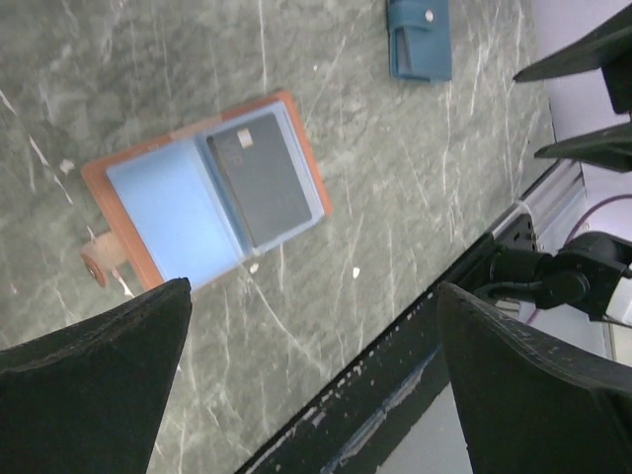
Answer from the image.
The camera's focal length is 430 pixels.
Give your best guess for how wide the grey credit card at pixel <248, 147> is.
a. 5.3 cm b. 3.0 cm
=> a
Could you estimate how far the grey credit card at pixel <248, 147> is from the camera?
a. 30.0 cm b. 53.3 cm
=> a
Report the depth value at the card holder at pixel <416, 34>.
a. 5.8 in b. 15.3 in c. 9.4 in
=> b
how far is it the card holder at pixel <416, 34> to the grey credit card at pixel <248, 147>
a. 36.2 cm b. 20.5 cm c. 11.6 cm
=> b
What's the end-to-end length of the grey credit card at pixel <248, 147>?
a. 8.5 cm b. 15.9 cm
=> a
